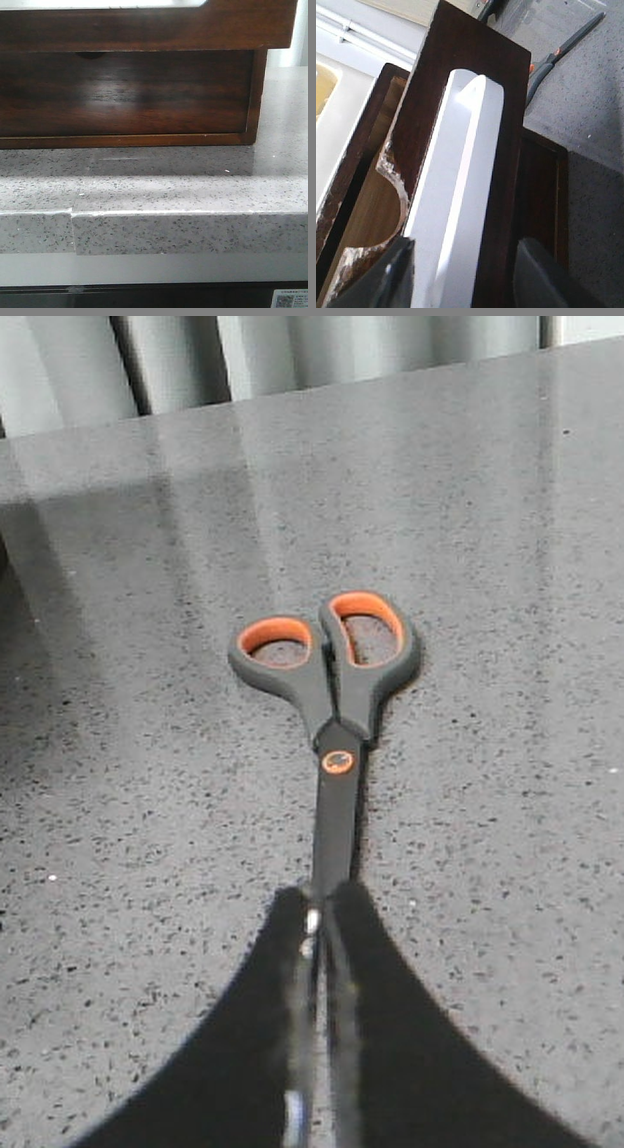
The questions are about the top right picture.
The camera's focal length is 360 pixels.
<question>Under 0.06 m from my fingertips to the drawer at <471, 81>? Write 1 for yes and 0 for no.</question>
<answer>0</answer>
